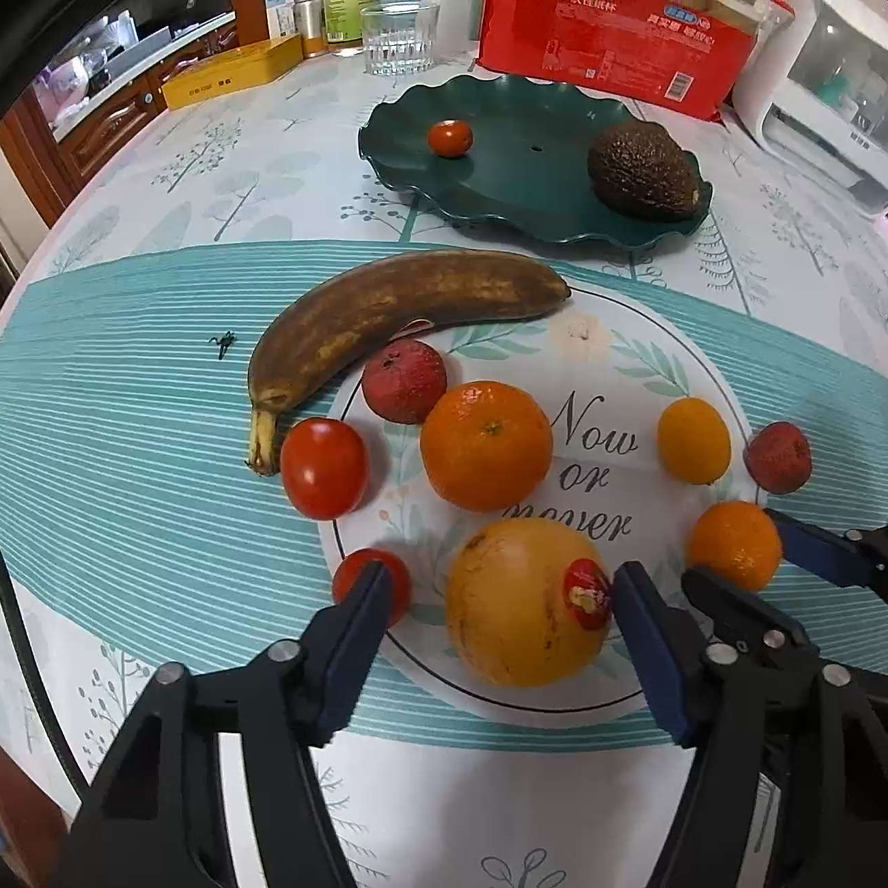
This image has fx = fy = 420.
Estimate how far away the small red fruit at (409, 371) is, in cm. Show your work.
True size ≈ 3.1 cm
Opposite edges: (378, 414), (429, 346)
Size in the image = √((429 − 378)² + (414 − 346)²) = 85 px
Depth = focal length × true size ÷ size in the image = 420 × 3.1 ÷ 85 = 15.3 cm
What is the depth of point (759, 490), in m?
0.177
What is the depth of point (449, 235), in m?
0.204
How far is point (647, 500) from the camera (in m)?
0.169
